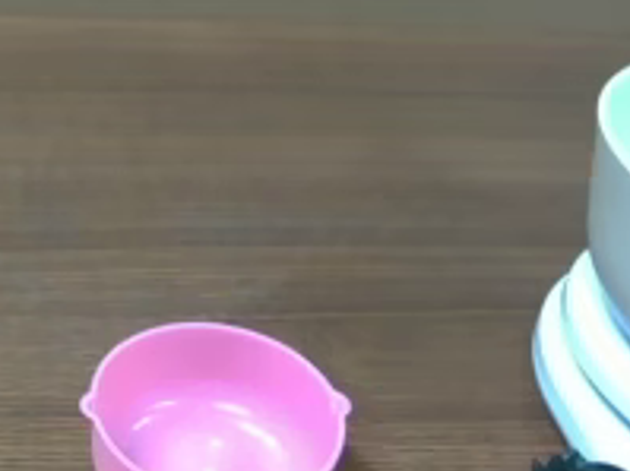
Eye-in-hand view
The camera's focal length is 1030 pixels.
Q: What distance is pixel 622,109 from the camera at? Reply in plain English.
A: It's roughly 0.36 m from the lens.
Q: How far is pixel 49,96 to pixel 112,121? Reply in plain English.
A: Roughly 0.04 m.
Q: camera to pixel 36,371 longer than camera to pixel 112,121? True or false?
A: false
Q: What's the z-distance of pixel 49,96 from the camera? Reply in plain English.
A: Close to 0.51 m.
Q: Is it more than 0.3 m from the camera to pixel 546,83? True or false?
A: true
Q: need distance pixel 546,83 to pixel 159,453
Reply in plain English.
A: Around 0.37 m.
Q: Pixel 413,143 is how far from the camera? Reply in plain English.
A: Close to 0.53 m.
